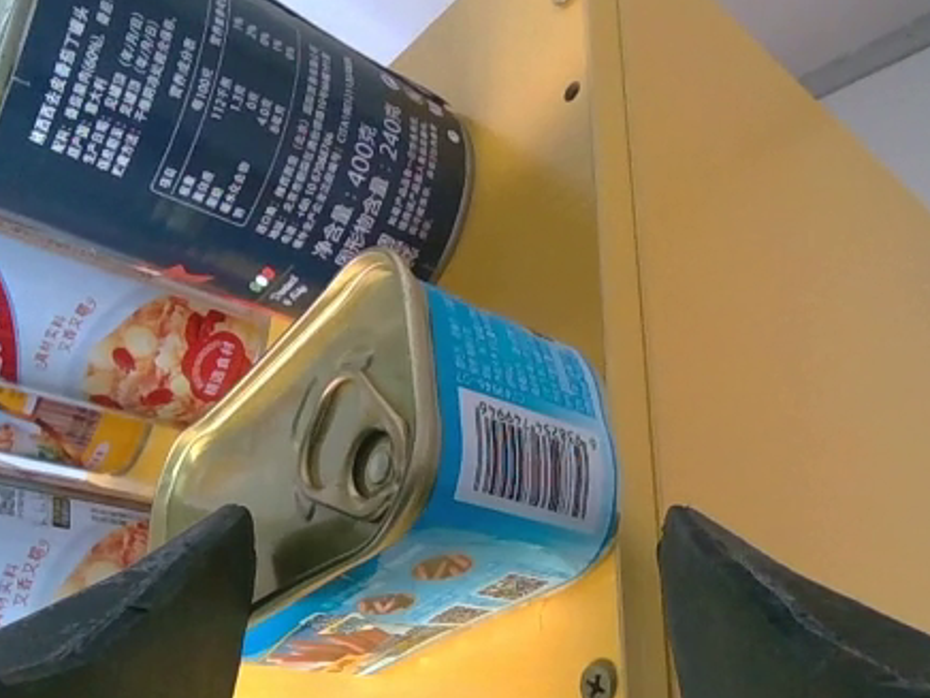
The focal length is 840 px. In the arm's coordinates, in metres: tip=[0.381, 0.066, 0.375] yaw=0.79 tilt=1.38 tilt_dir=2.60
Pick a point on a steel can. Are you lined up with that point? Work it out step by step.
Steel can: at (412, 447)
Where the gripper would land if lowered vertically: (459, 520)
Error right in the image ~ 0.018 m (measured in the arm's xy plane; from this camera angle, the point appears left of the landing spot)
Error up in the image ~ 0.003 m
Image right, in the arm's axes = (cos(yaw), sin(yaw)) = (cos(0.79), sin(0.79)) = (0.704, 0.710)
Image up, in the arm's axes = (-sin(yaw), cos(yaw)) = (-0.710, 0.704)
Move = error right * image right + error up * image up = 0.018 * (0.704, 0.710) + 0.003 * (-0.710, 0.704) = (0.011, 0.015) m
Goal = tip + move = (0.381, 0.066) + (0.011, 0.015) = (0.392, 0.081) m
Length of the move = sqrt(0.011**2 + 0.015**2) = 0.019 m
Lined up (within 0.02 m)? 0.019 < 0.02, so yes
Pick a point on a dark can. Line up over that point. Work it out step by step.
Dark can: at (156, 112)
Where the gripper would land if lowered vertically: (459, 520)
Error right in the image ~ -0.031 m
Error up in the image ~ 0.081 m
Image right, in the arm's axes = (cos(yaw), sin(yaw)) = (cos(0.79), sin(0.79)) = (0.704, 0.710)
Image up, in the arm's axes = (-sin(yaw), cos(yaw)) = (-0.710, 0.704)
Move = error right * image right + error up * image up = -0.031 * (0.704, 0.710) + 0.081 * (-0.710, 0.704) = (-0.079, 0.035) m
Goal = tip + move = (0.381, 0.066) + (-0.079, 0.035) = (0.302, 0.101) m
Length of the move = sqrt((-0.079)**2 + 0.035**2) = 0.086 m
Lined up before moving (within 0.02 m)? 0.086 >= 0.02, so no
